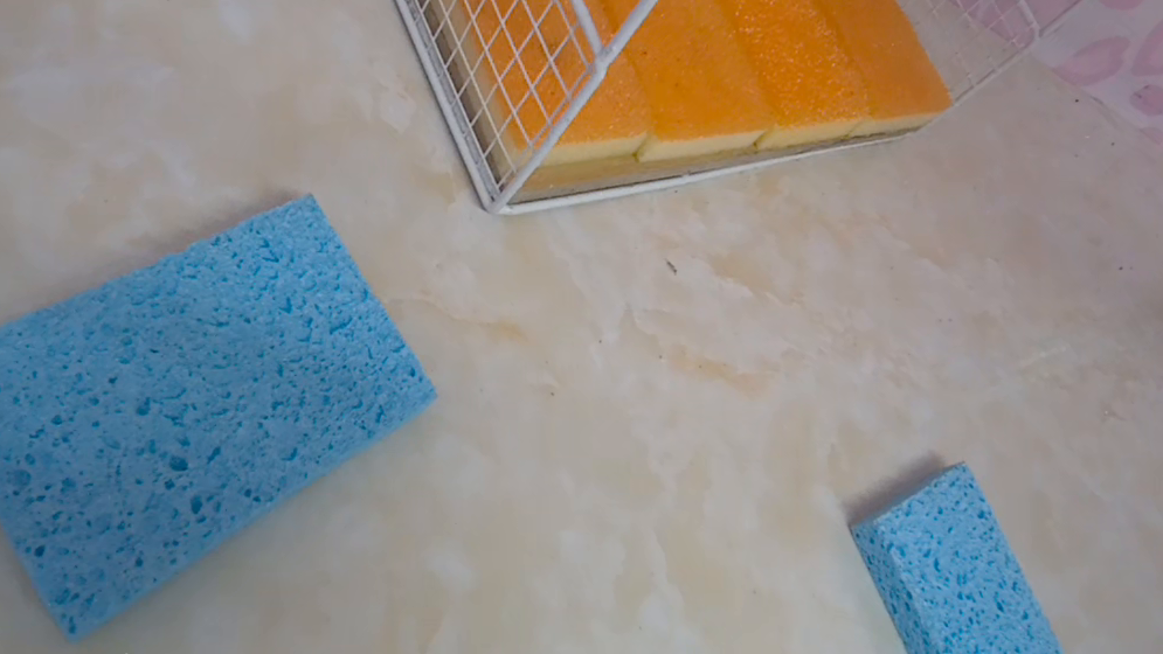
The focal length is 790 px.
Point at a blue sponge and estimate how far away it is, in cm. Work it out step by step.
Position in the image: (156, 405)
Edge pixels: (115, 280), (252, 520)
Apparent size = sqrt((252 - 115)^2 + (520 - 280)^2) = 276 px
Actual size ≈ 7.4 cm
Distance from the camera = focal length * actual size / apparent size = 790 * 7.4 / 276 = 21.2 cm
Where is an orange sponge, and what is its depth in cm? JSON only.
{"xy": [904, 84], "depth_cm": 41.3}
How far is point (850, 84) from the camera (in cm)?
39.1
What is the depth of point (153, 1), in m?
0.278
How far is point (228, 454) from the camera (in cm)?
21.9
